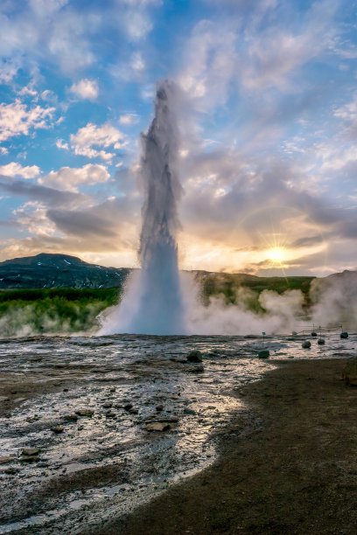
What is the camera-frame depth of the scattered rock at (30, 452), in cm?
645.7
